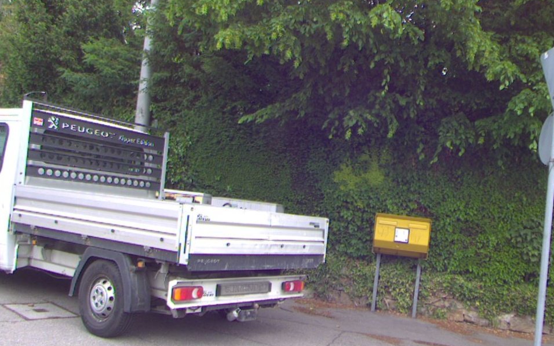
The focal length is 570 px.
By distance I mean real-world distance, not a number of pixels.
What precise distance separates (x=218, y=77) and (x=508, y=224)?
197 inches

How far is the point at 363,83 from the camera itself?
830 centimetres

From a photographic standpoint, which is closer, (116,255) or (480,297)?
(116,255)

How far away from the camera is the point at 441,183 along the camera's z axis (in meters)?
8.69

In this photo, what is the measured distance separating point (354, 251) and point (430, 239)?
3.97 ft

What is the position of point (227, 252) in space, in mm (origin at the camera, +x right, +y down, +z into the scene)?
(-431, 696, 5206)

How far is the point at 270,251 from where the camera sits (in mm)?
5663

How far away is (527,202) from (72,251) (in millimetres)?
6387

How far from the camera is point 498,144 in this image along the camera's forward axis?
8.18 meters

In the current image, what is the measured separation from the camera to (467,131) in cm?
787

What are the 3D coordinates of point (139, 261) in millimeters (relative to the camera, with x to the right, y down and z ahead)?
(-1248, 788, 5419)

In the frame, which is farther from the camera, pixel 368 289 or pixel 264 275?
pixel 368 289

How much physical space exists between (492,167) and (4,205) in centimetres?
665

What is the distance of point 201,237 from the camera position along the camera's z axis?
5.01 m

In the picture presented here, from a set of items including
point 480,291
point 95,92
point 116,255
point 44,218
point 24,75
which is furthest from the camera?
point 24,75

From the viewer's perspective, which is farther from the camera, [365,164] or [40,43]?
[40,43]

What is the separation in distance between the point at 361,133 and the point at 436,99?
1429mm

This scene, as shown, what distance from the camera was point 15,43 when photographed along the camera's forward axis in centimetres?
1286

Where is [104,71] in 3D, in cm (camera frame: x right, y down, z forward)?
(-288, -164, 1027)

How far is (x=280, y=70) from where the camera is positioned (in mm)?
8810

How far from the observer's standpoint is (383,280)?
8843 mm

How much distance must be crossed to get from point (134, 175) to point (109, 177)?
34 cm

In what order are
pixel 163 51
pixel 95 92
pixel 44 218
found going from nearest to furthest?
pixel 44 218
pixel 163 51
pixel 95 92
